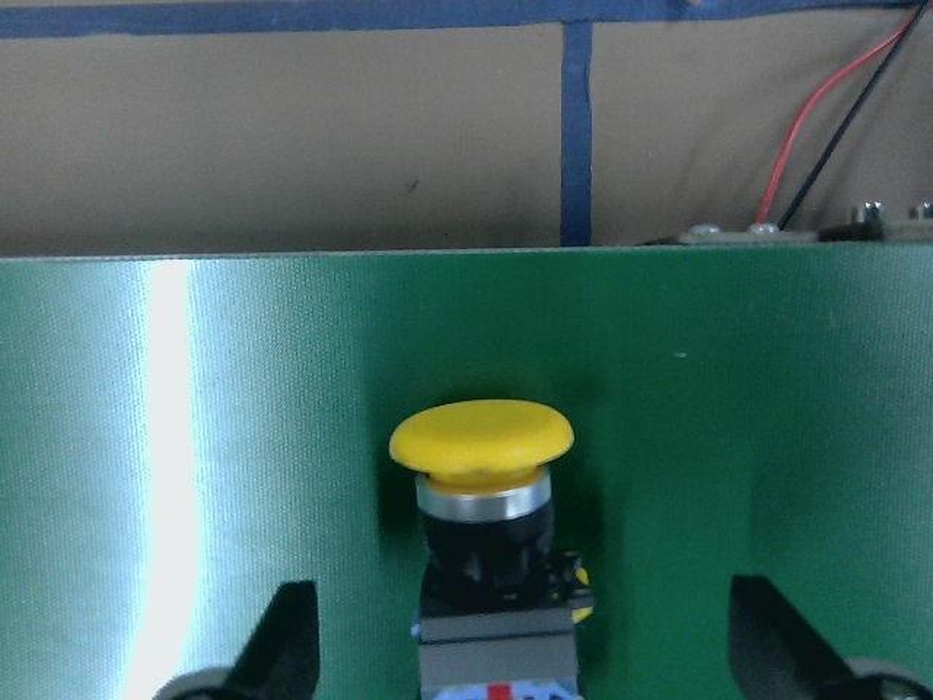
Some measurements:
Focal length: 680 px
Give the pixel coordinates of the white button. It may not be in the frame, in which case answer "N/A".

N/A

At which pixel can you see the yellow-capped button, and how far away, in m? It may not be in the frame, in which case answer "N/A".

<481, 445>, 0.145 meters

